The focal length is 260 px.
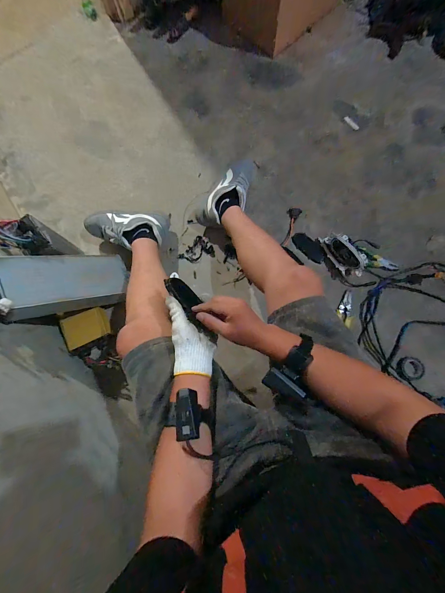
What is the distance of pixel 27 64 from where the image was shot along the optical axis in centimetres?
109.3

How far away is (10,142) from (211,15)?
2.983 feet

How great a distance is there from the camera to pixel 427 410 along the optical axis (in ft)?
1.087

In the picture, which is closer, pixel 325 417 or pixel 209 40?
pixel 325 417

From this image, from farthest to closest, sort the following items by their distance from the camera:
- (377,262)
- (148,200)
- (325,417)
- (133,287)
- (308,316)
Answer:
(148,200) > (377,262) > (133,287) > (308,316) > (325,417)

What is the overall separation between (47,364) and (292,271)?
2.006 feet

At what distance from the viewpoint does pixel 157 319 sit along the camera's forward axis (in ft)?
1.859

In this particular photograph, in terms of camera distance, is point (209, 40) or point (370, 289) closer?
point (370, 289)

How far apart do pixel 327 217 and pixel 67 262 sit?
2.684 ft

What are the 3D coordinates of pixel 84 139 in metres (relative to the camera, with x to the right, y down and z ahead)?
(-0.527, -0.601, 0.991)

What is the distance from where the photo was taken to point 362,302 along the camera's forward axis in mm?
818

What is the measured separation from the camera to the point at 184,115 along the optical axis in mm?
1000

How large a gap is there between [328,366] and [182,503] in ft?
0.981

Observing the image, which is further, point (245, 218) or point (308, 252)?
point (308, 252)

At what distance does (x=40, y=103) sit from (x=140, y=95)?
0.398 meters

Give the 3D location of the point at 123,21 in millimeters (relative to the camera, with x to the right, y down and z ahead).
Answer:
(-423, -1171, 1103)

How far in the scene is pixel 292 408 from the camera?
1.475 feet

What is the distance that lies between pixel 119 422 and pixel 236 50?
138.6 cm

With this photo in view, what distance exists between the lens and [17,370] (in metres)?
0.529

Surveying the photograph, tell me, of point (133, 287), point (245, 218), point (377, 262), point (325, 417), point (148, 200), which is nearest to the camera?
point (325, 417)

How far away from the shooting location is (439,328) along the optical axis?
839mm

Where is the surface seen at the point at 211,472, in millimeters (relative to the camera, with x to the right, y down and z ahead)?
(-16, 265, 391)

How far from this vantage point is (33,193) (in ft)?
3.063
